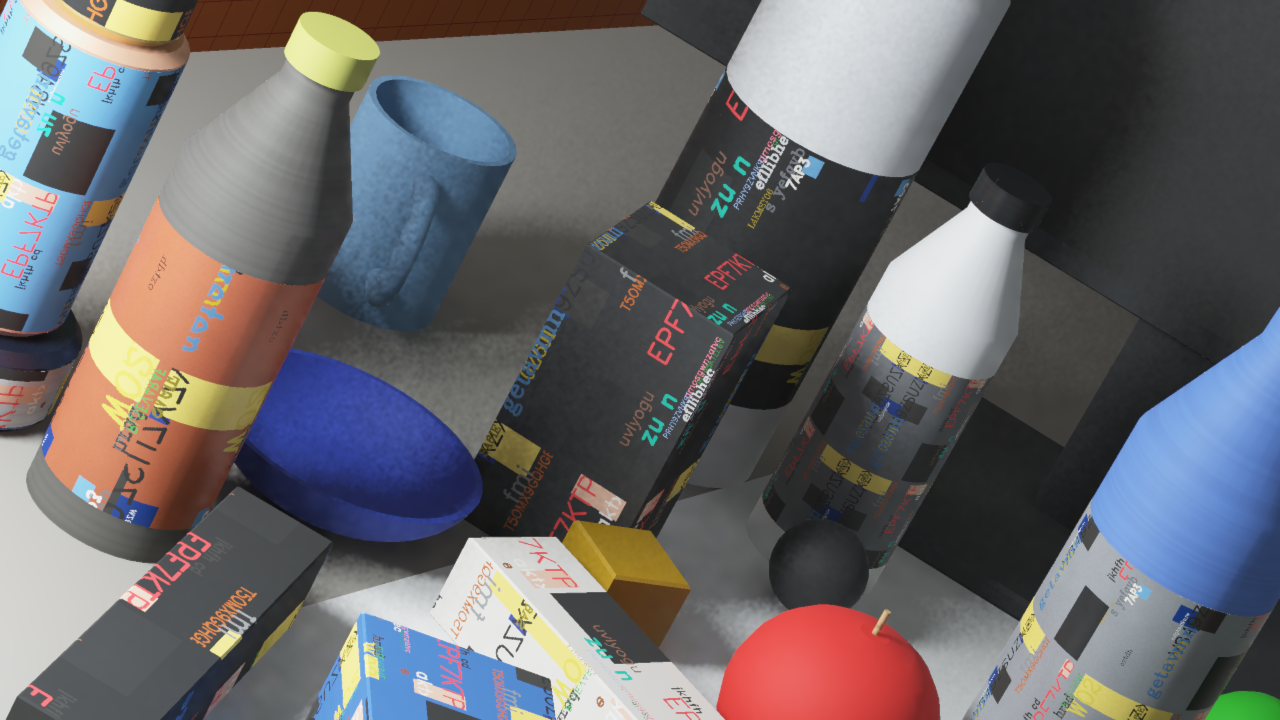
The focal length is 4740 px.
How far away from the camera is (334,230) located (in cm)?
163.6

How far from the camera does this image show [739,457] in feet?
6.369

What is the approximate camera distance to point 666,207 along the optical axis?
6.279 ft

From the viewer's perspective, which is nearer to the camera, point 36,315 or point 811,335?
point 36,315

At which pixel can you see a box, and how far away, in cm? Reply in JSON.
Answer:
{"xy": [625, 381], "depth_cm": 178.0}

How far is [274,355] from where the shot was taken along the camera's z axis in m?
1.656

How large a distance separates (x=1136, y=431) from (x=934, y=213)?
0.634m

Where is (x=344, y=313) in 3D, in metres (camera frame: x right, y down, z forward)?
(-0.120, -0.019, 1.927)

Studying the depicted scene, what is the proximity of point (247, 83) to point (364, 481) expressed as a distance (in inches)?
13.01

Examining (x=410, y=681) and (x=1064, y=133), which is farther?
(x=1064, y=133)

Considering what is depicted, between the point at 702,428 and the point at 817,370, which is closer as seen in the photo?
the point at 702,428

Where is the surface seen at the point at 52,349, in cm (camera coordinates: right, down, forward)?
(-21.2, -0.4, 170.9)

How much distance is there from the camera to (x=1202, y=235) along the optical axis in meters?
1.978

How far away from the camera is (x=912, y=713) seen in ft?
5.598

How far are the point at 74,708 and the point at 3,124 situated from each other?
25.4cm

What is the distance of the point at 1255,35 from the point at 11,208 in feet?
1.820

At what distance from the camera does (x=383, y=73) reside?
2157mm

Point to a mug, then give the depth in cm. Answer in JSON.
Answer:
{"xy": [414, 200], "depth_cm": 188.2}

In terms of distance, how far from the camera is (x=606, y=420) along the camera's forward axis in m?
1.787
